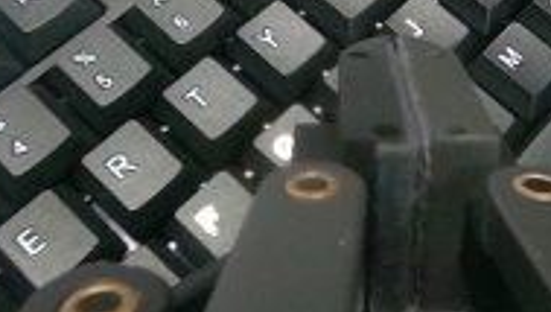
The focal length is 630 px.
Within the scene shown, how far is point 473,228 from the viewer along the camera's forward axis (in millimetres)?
79

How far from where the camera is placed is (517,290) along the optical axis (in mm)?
66

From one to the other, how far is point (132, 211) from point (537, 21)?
9.3 cm

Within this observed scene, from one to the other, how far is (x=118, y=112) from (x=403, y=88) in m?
0.056

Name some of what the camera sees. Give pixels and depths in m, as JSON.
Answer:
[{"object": "keyboard", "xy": [167, 94], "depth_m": 0.121}]

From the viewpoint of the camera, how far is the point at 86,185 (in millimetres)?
118

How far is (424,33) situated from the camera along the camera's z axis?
5.03 inches

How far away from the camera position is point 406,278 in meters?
0.085

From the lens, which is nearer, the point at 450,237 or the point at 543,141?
the point at 450,237

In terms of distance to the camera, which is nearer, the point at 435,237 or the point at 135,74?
the point at 435,237

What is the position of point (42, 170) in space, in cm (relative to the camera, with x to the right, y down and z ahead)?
(-4.1, 0.3, 11.7)

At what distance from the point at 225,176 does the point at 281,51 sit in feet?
0.092

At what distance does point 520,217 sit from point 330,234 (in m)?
0.022

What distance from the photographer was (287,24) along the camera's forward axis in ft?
0.420

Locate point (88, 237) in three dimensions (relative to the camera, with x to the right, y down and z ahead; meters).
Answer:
(-0.031, 0.014, 0.112)

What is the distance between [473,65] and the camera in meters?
0.128

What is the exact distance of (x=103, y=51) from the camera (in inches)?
4.94
